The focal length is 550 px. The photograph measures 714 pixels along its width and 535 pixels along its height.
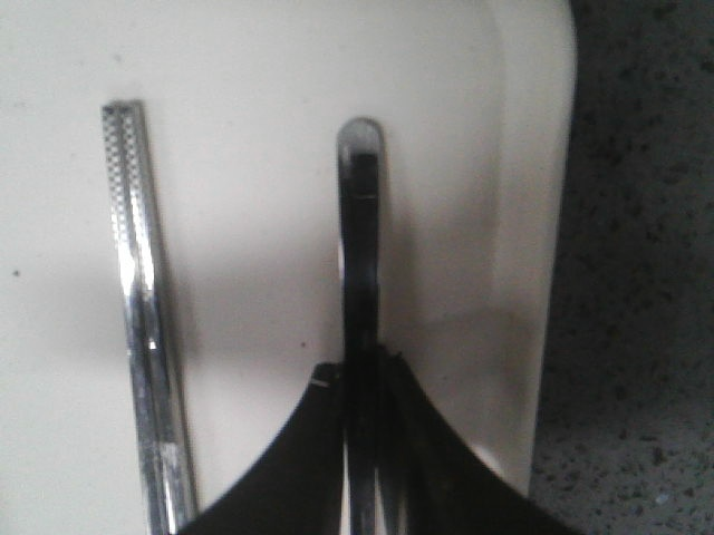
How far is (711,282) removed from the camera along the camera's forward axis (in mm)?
120

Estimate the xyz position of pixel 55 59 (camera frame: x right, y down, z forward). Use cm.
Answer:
(-5.9, -3.8, 10.9)

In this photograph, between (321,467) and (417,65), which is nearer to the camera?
(321,467)

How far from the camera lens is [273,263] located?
4.70 inches

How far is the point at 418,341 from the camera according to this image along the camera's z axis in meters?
0.12

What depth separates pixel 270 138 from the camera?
112 millimetres

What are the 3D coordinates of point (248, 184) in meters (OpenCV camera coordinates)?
(-0.022, -0.015, 0.115)

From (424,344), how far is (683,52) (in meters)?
0.08

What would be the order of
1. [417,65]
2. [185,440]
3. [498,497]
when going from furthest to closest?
[185,440] → [417,65] → [498,497]

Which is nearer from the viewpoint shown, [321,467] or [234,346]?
[321,467]

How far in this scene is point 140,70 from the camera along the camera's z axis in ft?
0.36

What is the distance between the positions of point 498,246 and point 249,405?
2.66 inches

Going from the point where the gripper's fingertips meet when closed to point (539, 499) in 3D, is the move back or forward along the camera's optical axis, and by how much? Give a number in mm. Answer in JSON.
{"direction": "forward", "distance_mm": 19}

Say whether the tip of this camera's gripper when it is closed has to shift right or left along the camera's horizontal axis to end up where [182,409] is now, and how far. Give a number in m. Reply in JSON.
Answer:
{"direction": "left", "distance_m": 0.043}

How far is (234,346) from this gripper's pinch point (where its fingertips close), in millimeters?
33

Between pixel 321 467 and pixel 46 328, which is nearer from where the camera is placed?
pixel 321 467

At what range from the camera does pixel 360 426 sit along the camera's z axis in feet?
0.32

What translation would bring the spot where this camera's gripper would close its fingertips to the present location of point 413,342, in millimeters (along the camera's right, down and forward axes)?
(10, -12, 6)

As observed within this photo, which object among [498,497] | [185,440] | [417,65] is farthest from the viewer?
[185,440]

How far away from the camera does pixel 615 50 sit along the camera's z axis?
10.8cm

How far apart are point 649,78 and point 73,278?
12.7 cm

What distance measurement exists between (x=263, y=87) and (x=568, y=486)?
0.382 ft

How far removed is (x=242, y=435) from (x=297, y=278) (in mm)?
42

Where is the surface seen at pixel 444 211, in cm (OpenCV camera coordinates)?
(1.9, -0.9, 11.5)

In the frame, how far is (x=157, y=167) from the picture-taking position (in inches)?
4.50

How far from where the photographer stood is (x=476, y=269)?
118 millimetres
